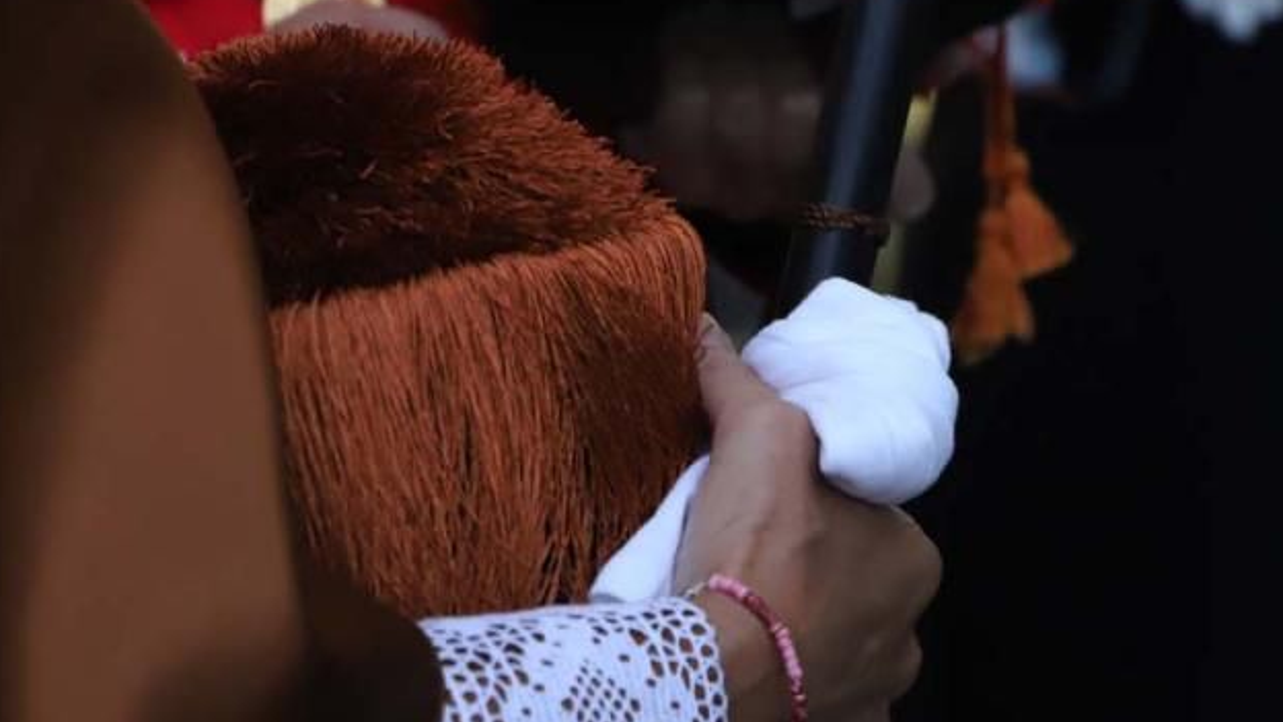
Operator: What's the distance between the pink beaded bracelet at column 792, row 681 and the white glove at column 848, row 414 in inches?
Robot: Approximately 3.2in
